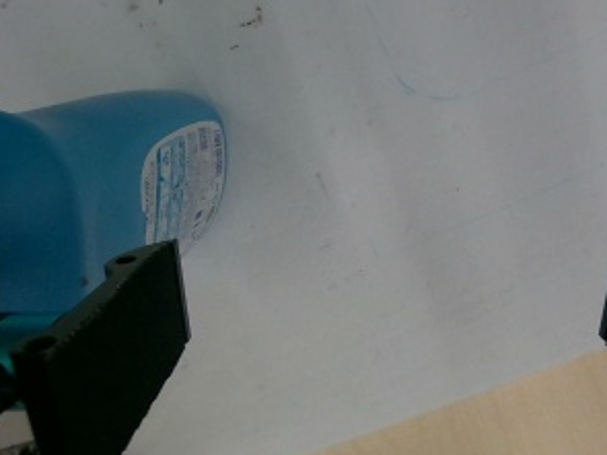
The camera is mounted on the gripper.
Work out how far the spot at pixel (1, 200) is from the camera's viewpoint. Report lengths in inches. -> around 4.3 in
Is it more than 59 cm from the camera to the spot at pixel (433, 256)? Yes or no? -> no
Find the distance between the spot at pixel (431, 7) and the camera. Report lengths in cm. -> around 23.5 cm
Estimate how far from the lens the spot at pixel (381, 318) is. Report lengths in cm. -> around 29.0 cm
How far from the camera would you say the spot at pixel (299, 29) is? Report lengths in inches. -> around 9.6 in
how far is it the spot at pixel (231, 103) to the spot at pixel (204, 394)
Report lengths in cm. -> around 19.8 cm
